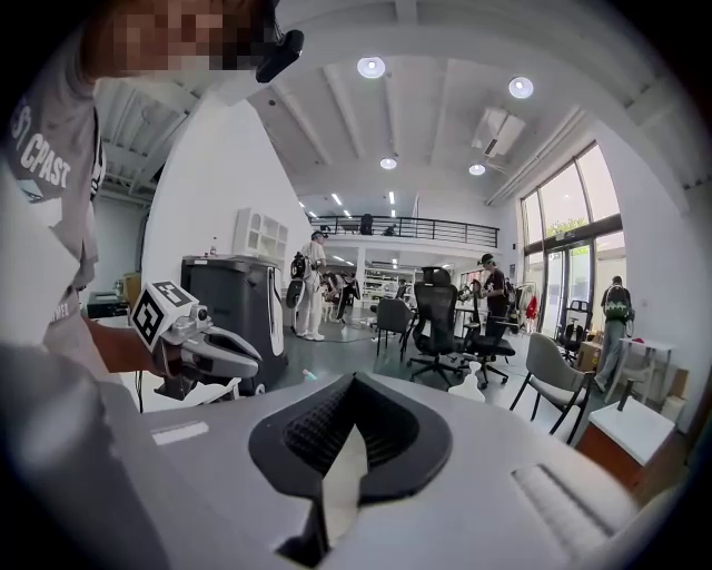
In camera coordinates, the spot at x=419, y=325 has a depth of 168.2 centimeters.
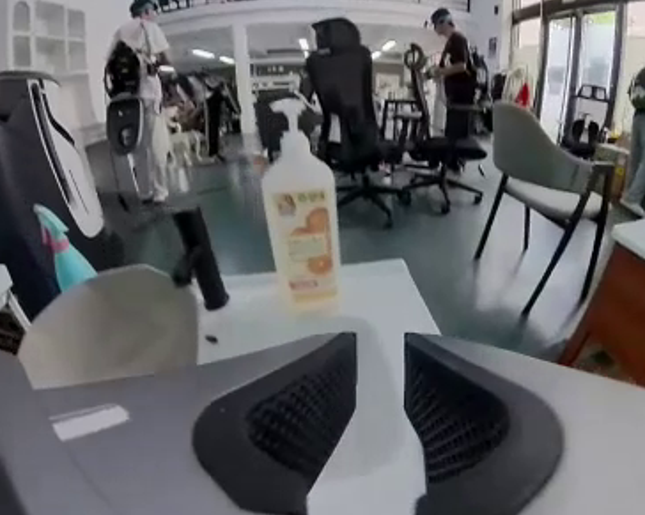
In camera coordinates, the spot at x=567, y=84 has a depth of 247.4 centimeters.
